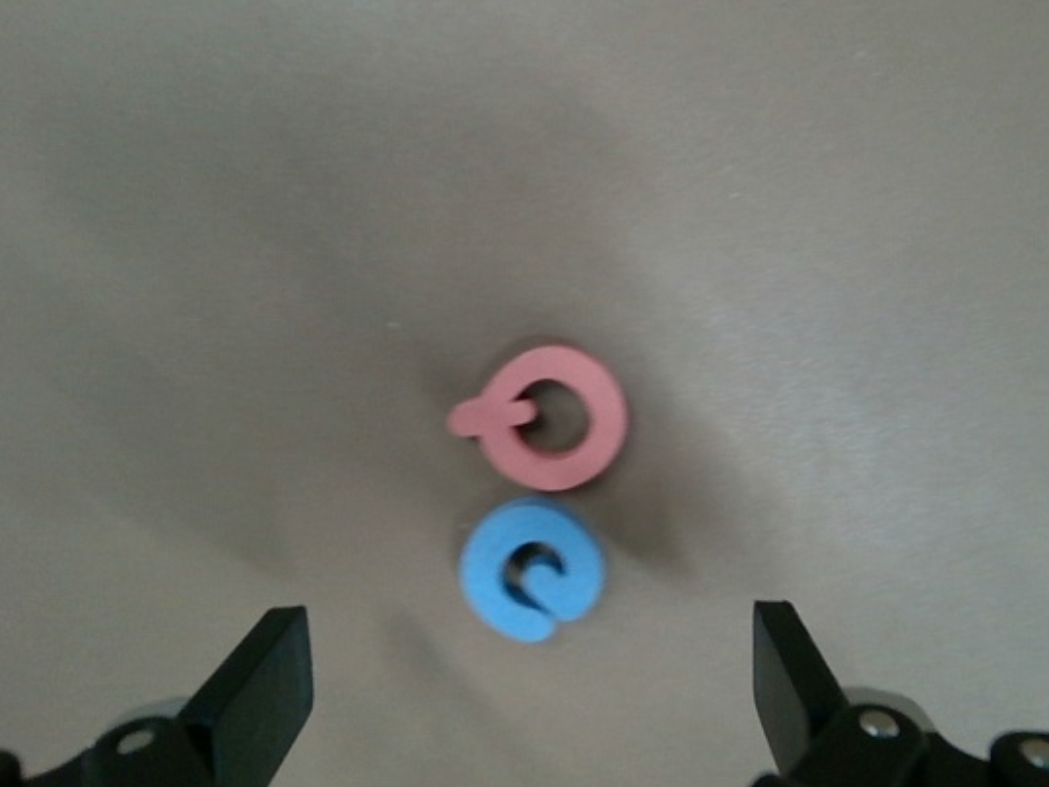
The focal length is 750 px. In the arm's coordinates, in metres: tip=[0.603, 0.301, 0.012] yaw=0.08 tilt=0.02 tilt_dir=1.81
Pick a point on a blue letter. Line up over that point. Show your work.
Blue letter: pixel (531, 572)
Where the gripper would land: (534, 600)
Offset right in the image ≈ 0.000 m
Offset up in the image ≈ 0.007 m
Image right, in the arm's axes = (cos(yaw), sin(yaw)) = (cos(0.08), sin(0.08)) = (0.997, 0.080)
Image up, in the arm's axes = (-sin(yaw), cos(yaw)) = (-0.080, 0.997)
Move = offset right · image right + offset up · image up = 0.000 · (0.997, 0.080) + 0.007 · (-0.080, 0.997) = (-0.001, 0.007) m
Goal = tip + move = (0.603, 0.301) + (-0.001, 0.007) = (0.602, 0.308) m
Distance to move = √((-0.001)² + 0.007²) = 0.007 m
Lined up before the move (within 0.02 m)? 0.007 < 0.02, so yes
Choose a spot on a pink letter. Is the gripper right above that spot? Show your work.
Pink letter: pixel (554, 418)
Where the gripper would land: (534, 600)
Offset right in the image ≈ 0.005 m
Offset up in the image ≈ 0.041 m
Image right, in the arm's axes = (cos(yaw), sin(yaw)) = (cos(0.08), sin(0.08)) = (0.997, 0.080)
Image up, in the arm's axes = (-sin(yaw), cos(yaw)) = (-0.080, 0.997)
Move = offset right · image right + offset up · image up = 0.005 · (0.997, 0.080) + 0.041 · (-0.080, 0.997) = (0.002, 0.041) m
Goal = tip + move = (0.603, 0.301) + (0.002, 0.041) = (0.605, 0.342) m
Distance to move = √(0.002² + 0.041²) = 0.041 m
Lined up (within 0.02 m)? 0.041 ≥ 0.02, so no
